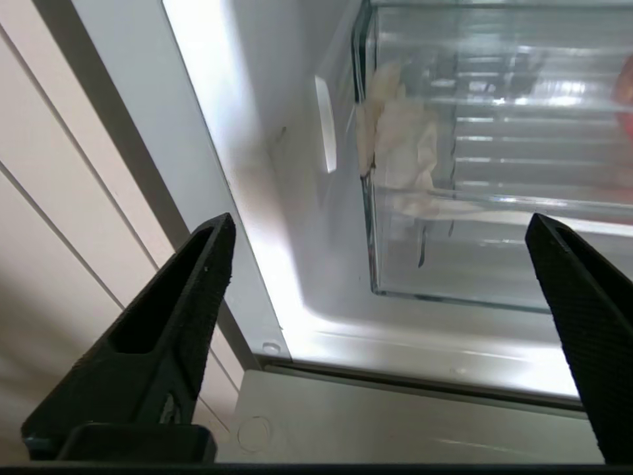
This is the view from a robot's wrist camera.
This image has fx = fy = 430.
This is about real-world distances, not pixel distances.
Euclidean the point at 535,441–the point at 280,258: 16.9 cm
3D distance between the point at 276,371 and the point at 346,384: 4.6 cm
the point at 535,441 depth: 22.1 cm
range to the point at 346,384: 25.5 cm
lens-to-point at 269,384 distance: 26.1 cm
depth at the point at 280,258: 21.0 cm
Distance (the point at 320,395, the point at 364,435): 3.5 cm
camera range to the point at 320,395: 25.2 cm
